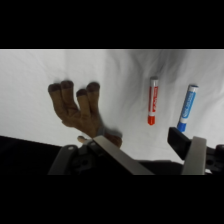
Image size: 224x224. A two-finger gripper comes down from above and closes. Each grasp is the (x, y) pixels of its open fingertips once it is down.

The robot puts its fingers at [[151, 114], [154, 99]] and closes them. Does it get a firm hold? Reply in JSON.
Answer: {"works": false, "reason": "too_narrow"}

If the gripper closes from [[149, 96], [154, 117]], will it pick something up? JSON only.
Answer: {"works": false, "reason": "too_narrow"}

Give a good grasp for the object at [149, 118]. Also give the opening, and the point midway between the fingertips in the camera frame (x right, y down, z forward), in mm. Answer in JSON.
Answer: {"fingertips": [[144, 107], [161, 106]], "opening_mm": 43, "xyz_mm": [106, -17, 321]}

